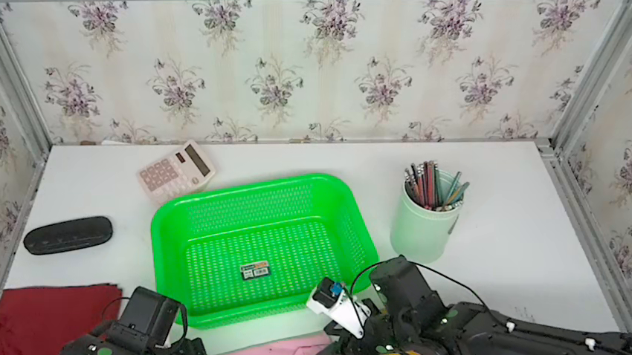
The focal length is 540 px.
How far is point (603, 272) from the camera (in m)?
1.04
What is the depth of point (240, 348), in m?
0.92
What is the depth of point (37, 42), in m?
1.08
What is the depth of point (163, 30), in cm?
107.4
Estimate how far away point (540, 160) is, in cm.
121.6
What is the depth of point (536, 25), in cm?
105.7
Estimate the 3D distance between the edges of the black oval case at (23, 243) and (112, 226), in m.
0.17
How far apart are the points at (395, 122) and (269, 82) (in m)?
0.30
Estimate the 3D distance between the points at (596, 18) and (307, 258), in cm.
72.0
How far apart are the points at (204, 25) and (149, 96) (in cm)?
21.7
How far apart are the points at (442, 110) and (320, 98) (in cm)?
27.9
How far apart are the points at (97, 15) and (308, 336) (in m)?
0.72
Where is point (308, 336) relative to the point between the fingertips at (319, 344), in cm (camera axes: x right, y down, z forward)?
-1.3, 0.5, 6.8
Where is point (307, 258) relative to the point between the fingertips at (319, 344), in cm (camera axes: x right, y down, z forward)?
-1.2, -11.5, 17.8
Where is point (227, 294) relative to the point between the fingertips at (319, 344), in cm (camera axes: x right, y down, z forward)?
-15.8, -5.6, 13.1
